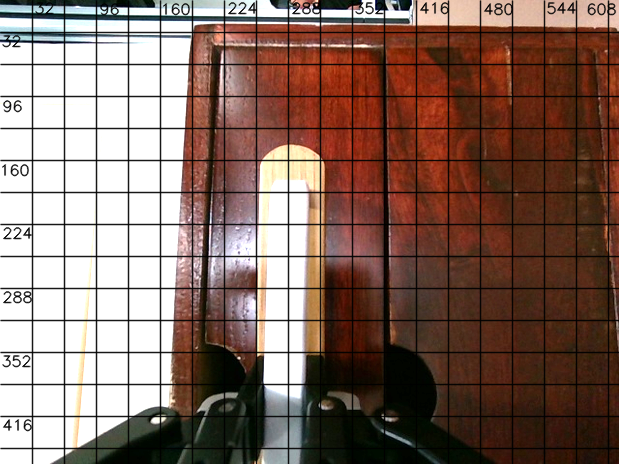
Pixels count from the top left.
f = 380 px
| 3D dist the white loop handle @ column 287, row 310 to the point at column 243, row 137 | 3 in |
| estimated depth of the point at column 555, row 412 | 6 in |
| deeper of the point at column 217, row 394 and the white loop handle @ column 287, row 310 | The point at column 217, row 394 |
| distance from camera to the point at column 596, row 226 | 7 in |
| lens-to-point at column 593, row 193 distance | 7 in |
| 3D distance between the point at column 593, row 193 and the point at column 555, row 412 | 4 in |
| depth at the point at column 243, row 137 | 7 in |
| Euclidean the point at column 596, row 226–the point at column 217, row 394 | 7 in |
